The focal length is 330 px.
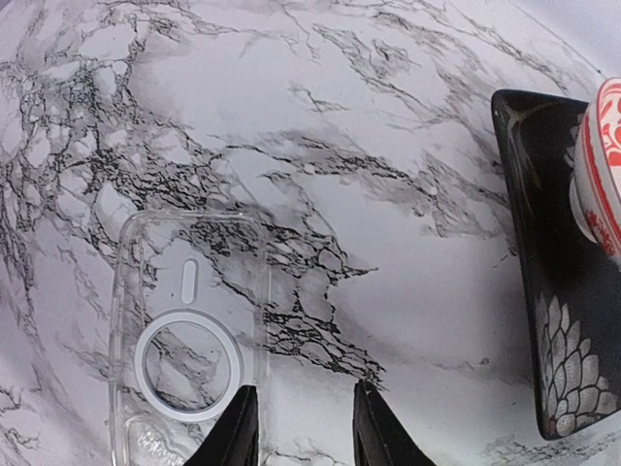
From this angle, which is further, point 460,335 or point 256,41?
point 256,41

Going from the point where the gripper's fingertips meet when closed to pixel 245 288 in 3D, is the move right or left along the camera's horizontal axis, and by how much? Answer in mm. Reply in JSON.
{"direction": "left", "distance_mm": 28}

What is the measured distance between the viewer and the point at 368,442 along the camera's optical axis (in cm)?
7.5

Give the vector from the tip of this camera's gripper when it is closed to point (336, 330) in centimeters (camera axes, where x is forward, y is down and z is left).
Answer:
(5.7, -0.5, -1.4)

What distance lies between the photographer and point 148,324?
0.150 metres

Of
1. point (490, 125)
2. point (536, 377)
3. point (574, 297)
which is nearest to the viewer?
point (536, 377)

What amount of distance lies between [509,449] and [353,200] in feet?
0.543

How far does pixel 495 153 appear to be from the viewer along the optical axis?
6.83 inches

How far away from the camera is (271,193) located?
0.547 ft

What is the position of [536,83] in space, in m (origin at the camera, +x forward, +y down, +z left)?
(0.190, -0.109, -0.173)

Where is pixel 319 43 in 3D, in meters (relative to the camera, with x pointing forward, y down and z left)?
(0.192, -0.120, -0.011)

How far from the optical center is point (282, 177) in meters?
0.169

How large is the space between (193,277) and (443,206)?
133 millimetres

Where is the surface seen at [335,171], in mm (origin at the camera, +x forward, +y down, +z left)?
(170, -30, -17)

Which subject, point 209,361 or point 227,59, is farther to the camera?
point 227,59

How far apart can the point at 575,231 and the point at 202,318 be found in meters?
0.215

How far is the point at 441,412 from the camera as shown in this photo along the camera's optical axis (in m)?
0.139

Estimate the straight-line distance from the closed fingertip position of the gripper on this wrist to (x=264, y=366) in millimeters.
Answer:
57

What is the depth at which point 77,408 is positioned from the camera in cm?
13.7

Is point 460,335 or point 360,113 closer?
point 460,335

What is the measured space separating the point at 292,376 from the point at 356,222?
0.080 metres

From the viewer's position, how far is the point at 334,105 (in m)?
0.180

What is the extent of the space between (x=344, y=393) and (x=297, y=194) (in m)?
0.099

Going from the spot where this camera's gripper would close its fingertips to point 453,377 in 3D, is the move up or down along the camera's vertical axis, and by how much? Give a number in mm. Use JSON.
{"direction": "down", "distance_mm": 21}

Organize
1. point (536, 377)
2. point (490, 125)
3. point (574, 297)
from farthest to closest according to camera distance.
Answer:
point (490, 125) > point (574, 297) > point (536, 377)

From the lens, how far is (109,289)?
15.4cm

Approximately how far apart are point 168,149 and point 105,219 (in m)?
0.053
